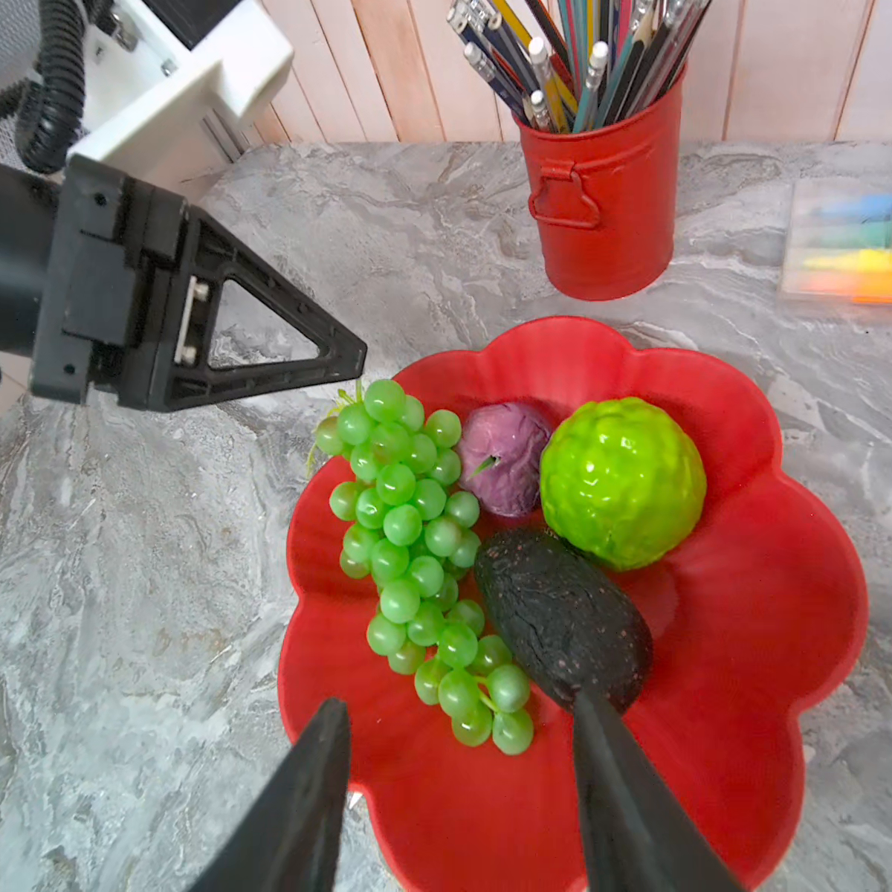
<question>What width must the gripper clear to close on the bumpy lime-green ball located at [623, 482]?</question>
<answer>Approx. 7.3 centimeters.</answer>
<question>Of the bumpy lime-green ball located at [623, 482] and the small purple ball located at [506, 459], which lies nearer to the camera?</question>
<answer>The bumpy lime-green ball.</answer>
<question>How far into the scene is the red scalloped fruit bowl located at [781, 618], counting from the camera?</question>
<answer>Approx. 19.7 centimeters.</answer>
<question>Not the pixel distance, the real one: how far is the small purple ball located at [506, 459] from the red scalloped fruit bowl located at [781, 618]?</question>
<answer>Approx. 12.9 centimeters.</answer>
